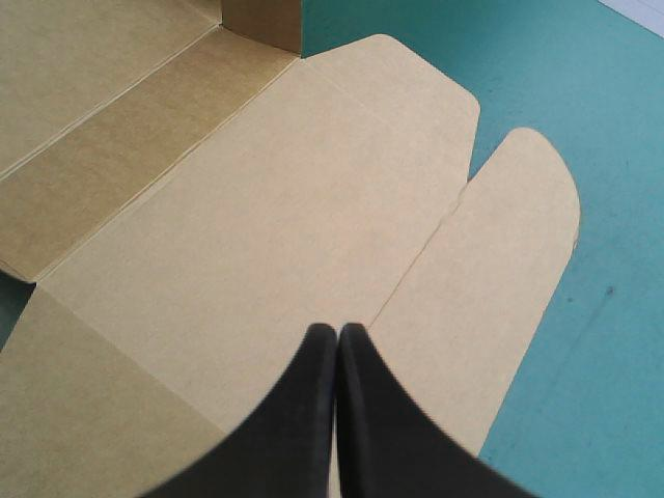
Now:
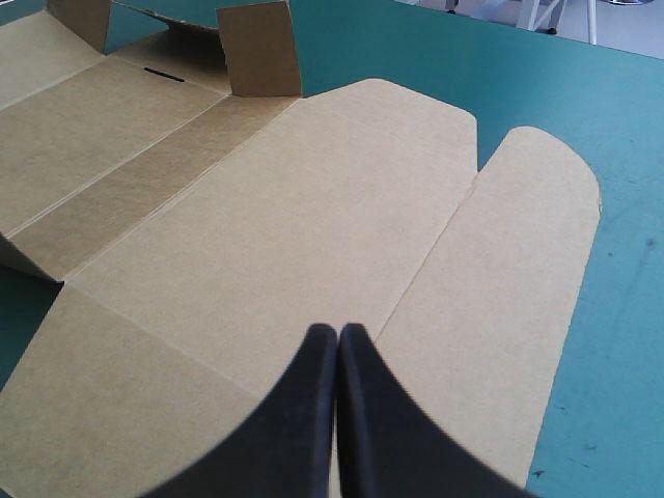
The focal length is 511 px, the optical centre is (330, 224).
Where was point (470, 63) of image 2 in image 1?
[487, 24]
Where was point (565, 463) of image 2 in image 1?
out of view
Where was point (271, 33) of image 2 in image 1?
out of view
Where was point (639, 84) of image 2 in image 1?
[653, 82]
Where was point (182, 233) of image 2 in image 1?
[159, 230]
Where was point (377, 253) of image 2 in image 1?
[352, 276]
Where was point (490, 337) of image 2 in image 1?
[441, 382]
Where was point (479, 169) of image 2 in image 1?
[469, 179]
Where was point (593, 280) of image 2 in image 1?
[548, 328]
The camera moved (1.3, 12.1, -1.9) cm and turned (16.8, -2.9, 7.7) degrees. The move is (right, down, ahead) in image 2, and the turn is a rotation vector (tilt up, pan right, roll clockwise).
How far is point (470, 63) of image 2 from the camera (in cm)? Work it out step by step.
In image 1: (487, 24)
Lens distortion: small
With the camera's turn undone = (487, 24) rotated by (-16.8, 2.9, -7.7) degrees = (486, 162)
Shift in y = 162 - 63 = 99 px
Pixels from centre = 162 - 224 = -62 px
Depth = (focal length * move down - pixels from centre * move ahead) / shift = (511 * 12.1 - (-62) * (-1.9)) / 99 = (6183.1 - 117.8) / 99 = 6065.3 / 99 = 61.3 cm
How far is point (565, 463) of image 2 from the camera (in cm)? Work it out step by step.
In image 1: out of view, so can't triangulate
Estimated depth ~ 26.7 cm
